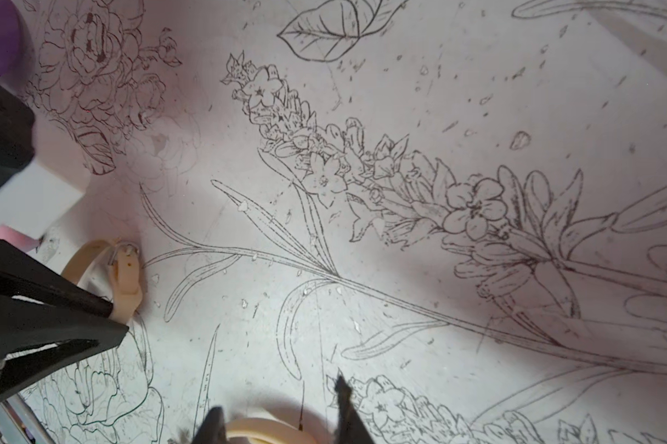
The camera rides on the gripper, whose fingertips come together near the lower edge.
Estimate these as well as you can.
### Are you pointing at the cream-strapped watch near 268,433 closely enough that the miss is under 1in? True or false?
False.

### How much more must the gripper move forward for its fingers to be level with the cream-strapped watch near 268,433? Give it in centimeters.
About 4.6cm.

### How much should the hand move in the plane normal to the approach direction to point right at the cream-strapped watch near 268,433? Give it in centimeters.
Left: 0.6cm, down: 6.7cm.

